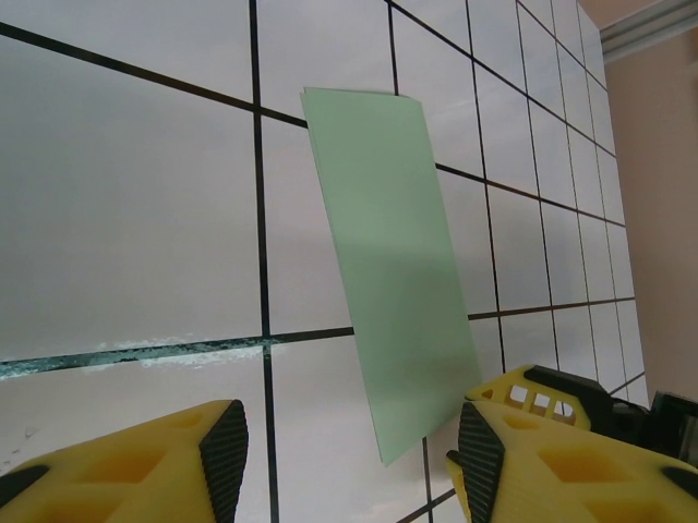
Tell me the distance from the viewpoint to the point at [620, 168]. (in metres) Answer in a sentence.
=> In camera coordinates, the point at [620, 168] has a depth of 0.655 metres.
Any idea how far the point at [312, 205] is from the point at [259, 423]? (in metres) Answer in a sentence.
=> The estimated distance from the point at [259, 423] to the point at [312, 205] is 0.099 metres.
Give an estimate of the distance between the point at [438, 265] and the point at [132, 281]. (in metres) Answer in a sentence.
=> In the real scene, the point at [438, 265] and the point at [132, 281] are separated by 0.180 metres, point to point.
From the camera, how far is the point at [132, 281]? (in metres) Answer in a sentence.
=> In this image, the depth of the point at [132, 281] is roughly 0.144 metres.
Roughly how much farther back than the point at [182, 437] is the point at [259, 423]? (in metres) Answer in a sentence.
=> Taking the point at [182, 437] as the reference, the point at [259, 423] is farther away by 0.098 metres.
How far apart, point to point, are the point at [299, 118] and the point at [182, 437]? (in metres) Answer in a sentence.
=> A string stretched from the point at [299, 118] to the point at [182, 437] would measure 0.165 metres.
